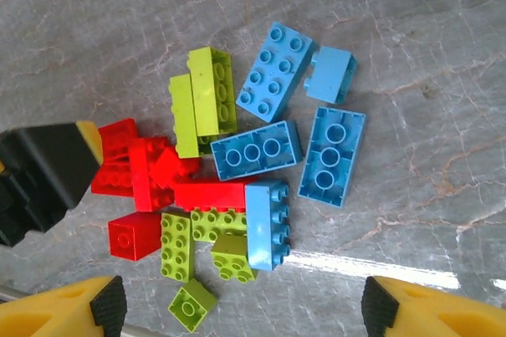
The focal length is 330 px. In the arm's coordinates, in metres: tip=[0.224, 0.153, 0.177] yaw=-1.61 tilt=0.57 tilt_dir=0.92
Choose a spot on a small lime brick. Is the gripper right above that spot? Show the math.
Small lime brick: pixel (192, 305)
Where the gripper would land: (342, 194)
Error right in the picture ≈ -0.123 m
Error up in the picture ≈ -0.112 m
Picture right, in the arm's axes = (cos(yaw), sin(yaw)) = (cos(-1.61), sin(-1.61)) = (-0.039, -0.999)
Picture up, in the arm's axes = (-sin(yaw), cos(yaw)) = (0.999, -0.039)
Move = error right * picture right + error up * picture up = -0.123 * (-0.039, -0.999) + (-0.112) * (0.999, -0.039) = (-0.107, 0.127) m
New position = tip + move = (0.224, 0.153) + (-0.107, 0.127) = (0.117, 0.280) m
Length of the move = sqrt((-0.107)^2 + 0.127^2) = 0.166 m
Lined up (within 0.02 m)? 0.166 >= 0.02, so no
